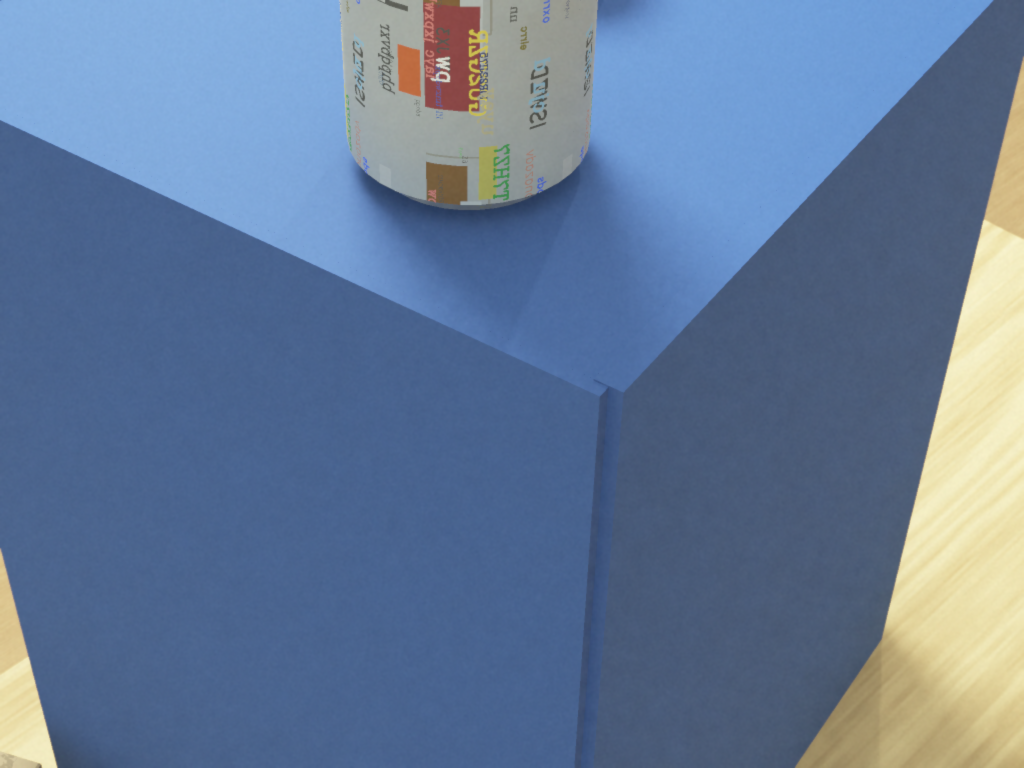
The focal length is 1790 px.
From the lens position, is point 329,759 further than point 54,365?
Yes

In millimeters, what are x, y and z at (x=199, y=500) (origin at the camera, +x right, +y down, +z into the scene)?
(-88, 33, 505)

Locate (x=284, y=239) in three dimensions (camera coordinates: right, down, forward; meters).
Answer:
(-0.053, -0.034, 0.420)

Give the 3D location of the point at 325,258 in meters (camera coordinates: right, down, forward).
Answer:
(-0.043, -0.029, 0.415)

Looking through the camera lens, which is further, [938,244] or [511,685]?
[938,244]

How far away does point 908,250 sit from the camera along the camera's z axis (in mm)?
536

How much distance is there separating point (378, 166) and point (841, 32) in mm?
147

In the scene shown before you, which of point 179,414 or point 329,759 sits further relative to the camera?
point 329,759

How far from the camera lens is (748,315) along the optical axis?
43.3 centimetres

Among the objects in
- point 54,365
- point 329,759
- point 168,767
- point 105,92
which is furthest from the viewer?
point 168,767

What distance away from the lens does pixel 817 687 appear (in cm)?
67.9

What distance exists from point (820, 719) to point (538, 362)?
0.367 meters

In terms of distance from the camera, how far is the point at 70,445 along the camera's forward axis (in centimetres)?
53.1

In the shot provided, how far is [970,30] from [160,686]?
0.327m

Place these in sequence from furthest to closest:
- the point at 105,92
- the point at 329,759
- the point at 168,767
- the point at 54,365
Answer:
the point at 168,767, the point at 329,759, the point at 54,365, the point at 105,92

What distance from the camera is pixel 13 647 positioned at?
1931 mm

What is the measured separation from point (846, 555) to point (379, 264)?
0.909ft

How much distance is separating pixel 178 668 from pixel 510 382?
22.7cm

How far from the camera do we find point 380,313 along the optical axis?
409 mm

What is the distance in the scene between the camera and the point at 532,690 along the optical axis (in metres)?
0.462

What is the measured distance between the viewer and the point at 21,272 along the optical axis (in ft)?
1.610

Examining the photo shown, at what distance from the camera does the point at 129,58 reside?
0.477 meters

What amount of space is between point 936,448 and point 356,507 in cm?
44.7
